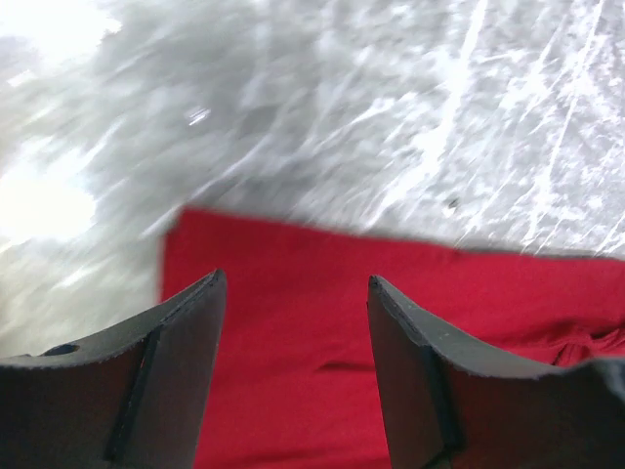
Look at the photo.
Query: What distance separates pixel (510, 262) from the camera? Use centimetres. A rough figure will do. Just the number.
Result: 30
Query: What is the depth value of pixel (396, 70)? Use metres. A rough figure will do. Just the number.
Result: 0.21
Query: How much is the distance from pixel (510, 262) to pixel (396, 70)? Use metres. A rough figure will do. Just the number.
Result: 0.18
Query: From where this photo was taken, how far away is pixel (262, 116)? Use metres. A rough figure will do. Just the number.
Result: 0.19
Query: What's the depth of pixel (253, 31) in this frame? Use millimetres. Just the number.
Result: 177
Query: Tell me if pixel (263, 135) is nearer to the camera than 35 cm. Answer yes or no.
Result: Yes
